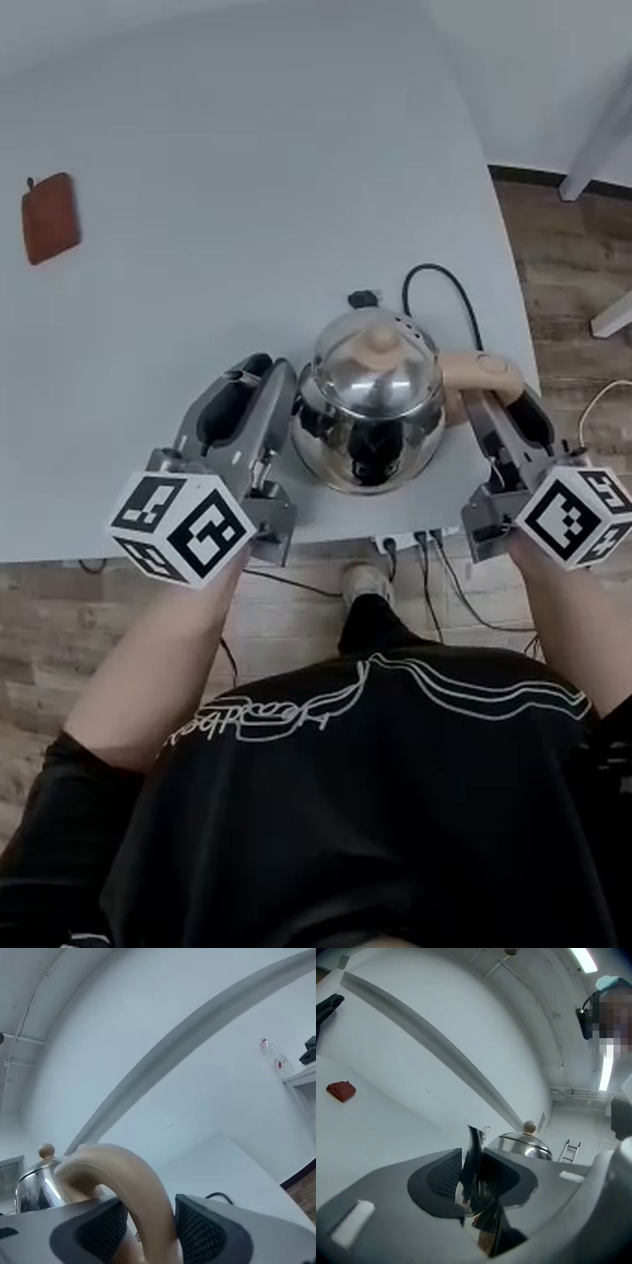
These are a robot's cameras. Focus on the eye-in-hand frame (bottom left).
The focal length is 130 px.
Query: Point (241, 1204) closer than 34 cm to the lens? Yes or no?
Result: yes
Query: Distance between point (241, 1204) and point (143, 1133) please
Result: 96.1 cm
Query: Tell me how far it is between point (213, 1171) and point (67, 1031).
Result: 189.6 cm
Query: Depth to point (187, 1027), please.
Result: 91.9 cm
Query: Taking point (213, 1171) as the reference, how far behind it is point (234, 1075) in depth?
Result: 50.7 cm
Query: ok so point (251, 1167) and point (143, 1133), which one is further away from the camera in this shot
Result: point (143, 1133)
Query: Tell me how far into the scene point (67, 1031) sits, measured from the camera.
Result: 130.7 cm
